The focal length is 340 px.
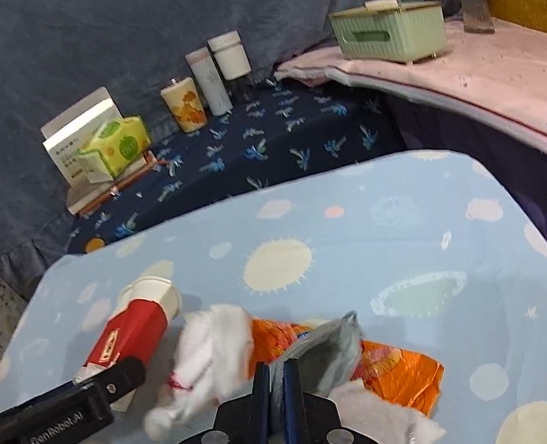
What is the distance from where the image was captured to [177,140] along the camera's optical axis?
0.822 m

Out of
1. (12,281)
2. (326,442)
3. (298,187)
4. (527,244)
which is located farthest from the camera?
(12,281)

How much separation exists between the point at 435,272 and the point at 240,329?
0.479 ft

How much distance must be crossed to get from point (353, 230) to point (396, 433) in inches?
7.65

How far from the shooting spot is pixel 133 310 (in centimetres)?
20.6

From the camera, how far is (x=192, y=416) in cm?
16.9

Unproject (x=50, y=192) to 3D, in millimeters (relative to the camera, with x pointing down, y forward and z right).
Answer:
(-105, 759, -579)

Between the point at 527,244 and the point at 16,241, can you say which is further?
the point at 16,241

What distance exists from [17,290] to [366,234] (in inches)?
35.82

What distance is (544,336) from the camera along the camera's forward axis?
0.157 meters

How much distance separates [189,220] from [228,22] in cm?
66.0

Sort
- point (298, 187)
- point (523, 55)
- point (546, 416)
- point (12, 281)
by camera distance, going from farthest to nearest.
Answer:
point (12, 281), point (523, 55), point (298, 187), point (546, 416)

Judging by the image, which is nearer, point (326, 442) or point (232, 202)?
point (326, 442)

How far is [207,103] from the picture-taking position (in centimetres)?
86.4

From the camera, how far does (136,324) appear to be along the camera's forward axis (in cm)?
19.8

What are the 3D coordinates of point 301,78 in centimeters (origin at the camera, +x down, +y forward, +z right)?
(-36.9, 81.6, 6.9)

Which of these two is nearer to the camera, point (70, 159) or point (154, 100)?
point (70, 159)

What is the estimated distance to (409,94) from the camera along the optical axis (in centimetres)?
47.7

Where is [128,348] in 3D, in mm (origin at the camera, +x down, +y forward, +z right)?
(76, 190, -92)

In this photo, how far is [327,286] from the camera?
0.833 ft

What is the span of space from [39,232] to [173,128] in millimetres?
460

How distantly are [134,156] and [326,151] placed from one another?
1.342 feet

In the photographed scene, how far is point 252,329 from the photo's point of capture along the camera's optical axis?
0.215 meters
